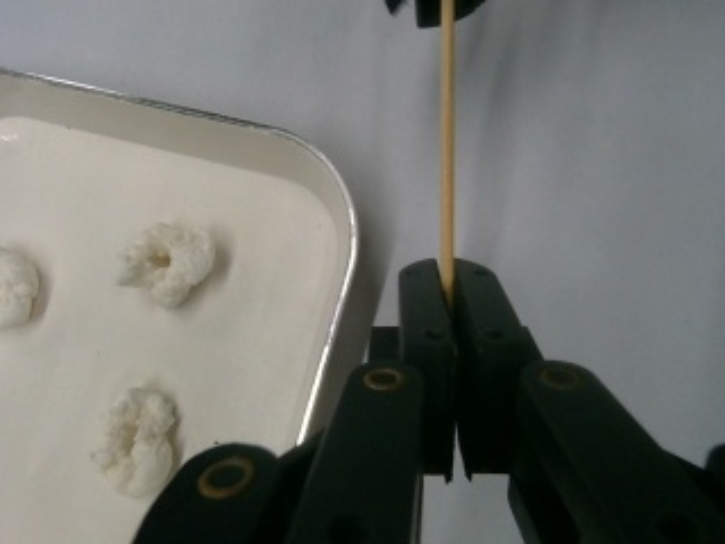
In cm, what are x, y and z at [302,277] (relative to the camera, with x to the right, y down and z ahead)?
(-1.6, 0.2, 13.6)

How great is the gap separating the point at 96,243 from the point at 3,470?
7.0cm

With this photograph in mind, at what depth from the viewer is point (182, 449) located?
0.136 metres

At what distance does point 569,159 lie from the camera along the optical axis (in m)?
0.127

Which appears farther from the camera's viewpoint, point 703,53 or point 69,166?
point 69,166

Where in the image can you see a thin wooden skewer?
(447, 148)

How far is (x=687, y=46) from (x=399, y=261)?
0.312 feet

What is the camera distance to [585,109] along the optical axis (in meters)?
0.128

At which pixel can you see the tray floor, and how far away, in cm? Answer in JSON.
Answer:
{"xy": [168, 266], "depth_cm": 13.5}

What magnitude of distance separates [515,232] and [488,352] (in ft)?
0.210

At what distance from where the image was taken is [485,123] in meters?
0.133

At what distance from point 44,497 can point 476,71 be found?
0.562 feet

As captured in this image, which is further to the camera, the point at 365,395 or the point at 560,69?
the point at 560,69

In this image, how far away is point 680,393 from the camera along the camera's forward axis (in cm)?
11.4

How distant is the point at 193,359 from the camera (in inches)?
5.47

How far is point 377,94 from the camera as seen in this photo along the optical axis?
0.141 m

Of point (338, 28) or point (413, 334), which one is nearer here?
point (413, 334)

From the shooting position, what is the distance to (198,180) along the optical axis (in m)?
0.146

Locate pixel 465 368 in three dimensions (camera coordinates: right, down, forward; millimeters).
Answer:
(17, 15, 78)
